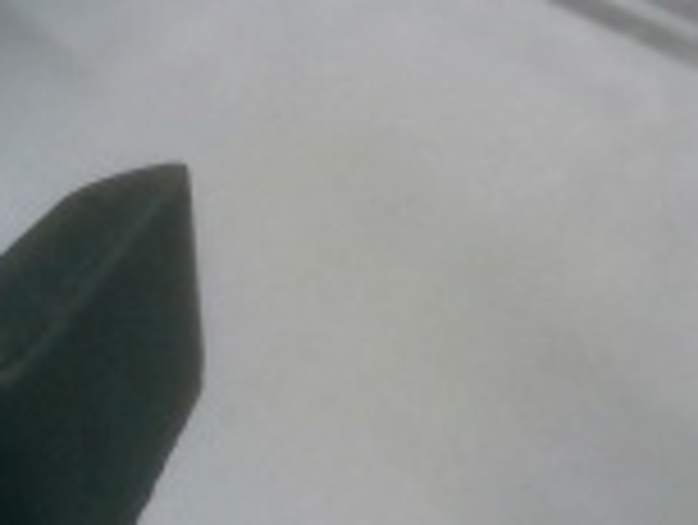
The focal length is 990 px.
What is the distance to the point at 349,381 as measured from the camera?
0.209m

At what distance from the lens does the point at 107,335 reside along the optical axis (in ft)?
0.261

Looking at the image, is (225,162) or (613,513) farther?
(225,162)

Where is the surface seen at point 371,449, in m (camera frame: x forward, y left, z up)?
(0.199, -0.005, -0.036)

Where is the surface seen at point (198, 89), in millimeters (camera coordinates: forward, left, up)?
(279, 41, 49)

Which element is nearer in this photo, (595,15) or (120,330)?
(120,330)

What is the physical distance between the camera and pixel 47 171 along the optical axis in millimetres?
277

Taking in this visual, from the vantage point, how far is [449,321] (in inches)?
8.27

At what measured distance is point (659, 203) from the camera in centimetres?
21.0

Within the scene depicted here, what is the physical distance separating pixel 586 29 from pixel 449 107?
0.137 ft

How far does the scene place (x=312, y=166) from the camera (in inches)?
9.76

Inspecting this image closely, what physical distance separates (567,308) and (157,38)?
15.9cm

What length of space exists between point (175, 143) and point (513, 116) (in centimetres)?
9.1

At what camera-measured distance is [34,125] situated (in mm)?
290

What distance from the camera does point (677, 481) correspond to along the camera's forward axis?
176 mm

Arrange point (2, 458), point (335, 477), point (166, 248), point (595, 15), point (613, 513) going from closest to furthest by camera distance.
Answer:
1. point (2, 458)
2. point (166, 248)
3. point (613, 513)
4. point (335, 477)
5. point (595, 15)

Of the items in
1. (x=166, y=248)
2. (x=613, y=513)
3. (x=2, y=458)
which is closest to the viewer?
(x=2, y=458)

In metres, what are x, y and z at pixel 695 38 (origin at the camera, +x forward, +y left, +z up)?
(0.234, -0.086, 0.055)

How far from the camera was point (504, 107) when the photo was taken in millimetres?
240

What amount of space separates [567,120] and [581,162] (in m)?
0.013

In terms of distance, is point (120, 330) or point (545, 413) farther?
point (545, 413)

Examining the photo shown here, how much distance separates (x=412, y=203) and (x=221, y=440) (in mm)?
68

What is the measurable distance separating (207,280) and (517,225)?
0.073 metres
